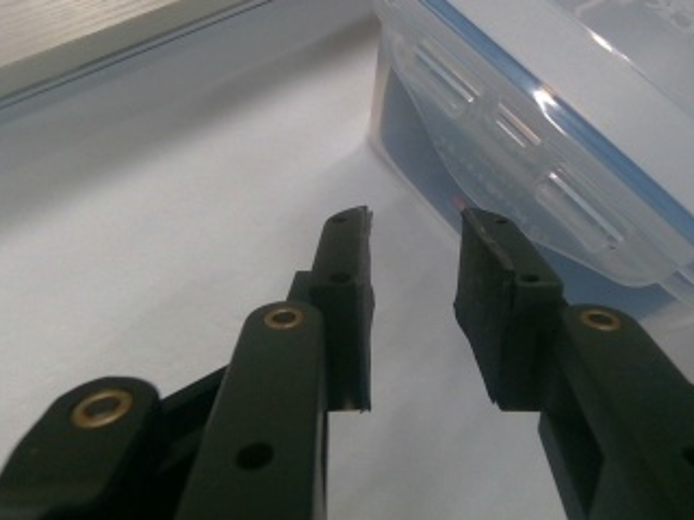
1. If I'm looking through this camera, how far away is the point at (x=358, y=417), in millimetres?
128 mm
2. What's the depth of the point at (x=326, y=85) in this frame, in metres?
0.18 m
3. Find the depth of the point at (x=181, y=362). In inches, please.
5 in
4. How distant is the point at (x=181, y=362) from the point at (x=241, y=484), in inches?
4 in
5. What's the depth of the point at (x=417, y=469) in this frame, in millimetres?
123 mm
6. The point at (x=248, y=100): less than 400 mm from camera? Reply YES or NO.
YES
